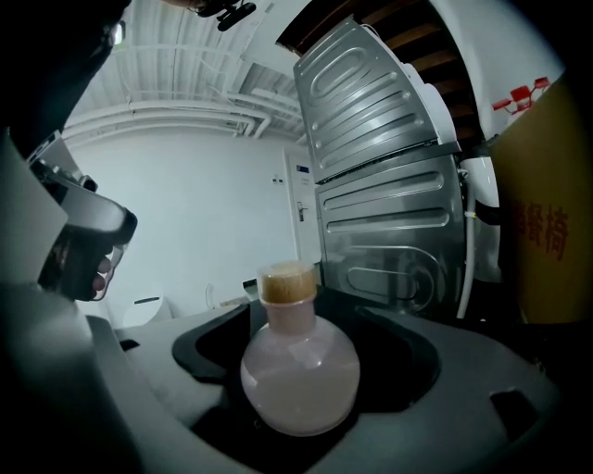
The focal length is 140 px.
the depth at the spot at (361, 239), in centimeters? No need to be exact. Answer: ~45 cm
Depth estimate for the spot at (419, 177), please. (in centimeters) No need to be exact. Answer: ~28 cm
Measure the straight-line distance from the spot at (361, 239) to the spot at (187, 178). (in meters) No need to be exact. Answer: ~1.97 m
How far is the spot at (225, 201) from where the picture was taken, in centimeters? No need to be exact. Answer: ~166 cm
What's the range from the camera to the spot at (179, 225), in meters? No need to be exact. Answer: ~1.34 m
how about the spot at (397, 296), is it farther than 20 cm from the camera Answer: yes
